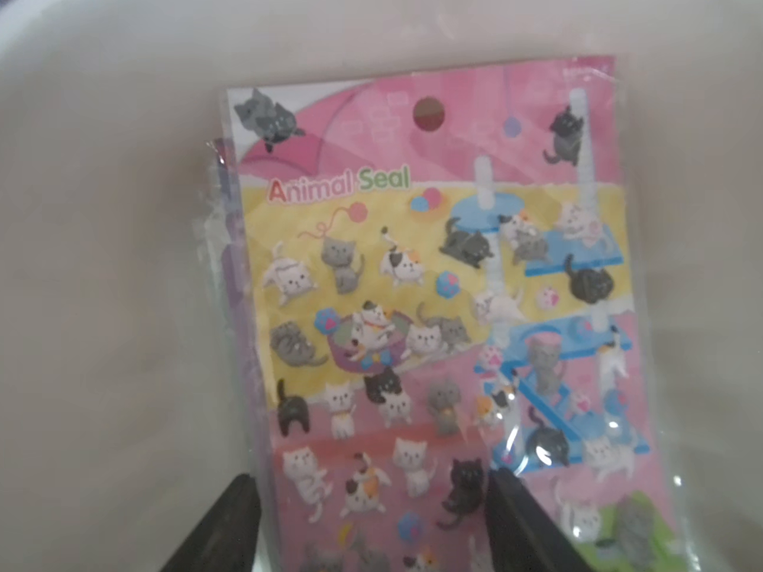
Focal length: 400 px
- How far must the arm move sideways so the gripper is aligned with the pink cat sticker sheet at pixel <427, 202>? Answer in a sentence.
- My estimate is 0.013 meters right.
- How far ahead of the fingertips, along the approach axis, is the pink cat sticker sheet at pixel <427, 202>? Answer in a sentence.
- The pink cat sticker sheet at pixel <427, 202> is 0.028 meters ahead.
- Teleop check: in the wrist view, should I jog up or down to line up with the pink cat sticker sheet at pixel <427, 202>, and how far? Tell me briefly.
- 0.057 meters up in the tool frame.
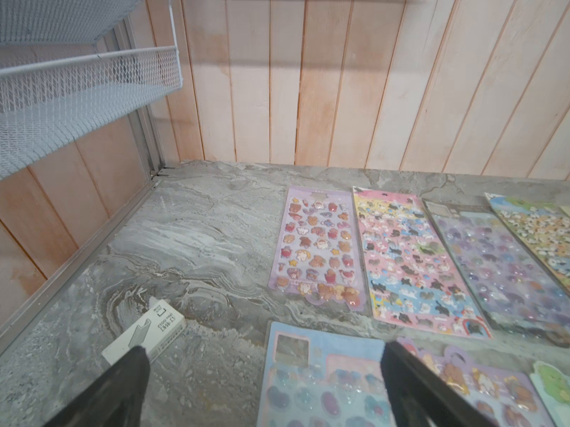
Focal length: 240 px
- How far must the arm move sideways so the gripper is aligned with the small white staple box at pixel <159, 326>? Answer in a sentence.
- My estimate is 0.088 meters left.
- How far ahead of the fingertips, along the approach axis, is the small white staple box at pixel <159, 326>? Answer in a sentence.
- The small white staple box at pixel <159, 326> is 0.076 meters ahead.
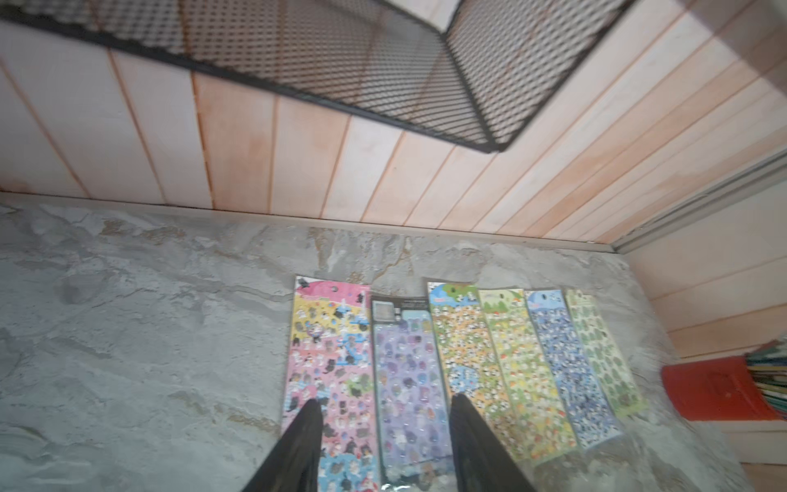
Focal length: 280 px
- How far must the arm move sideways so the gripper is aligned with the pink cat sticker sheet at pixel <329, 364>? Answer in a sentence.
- My estimate is 0.064 meters left.
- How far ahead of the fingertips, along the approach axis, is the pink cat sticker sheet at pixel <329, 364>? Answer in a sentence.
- The pink cat sticker sheet at pixel <329, 364> is 0.155 meters ahead.
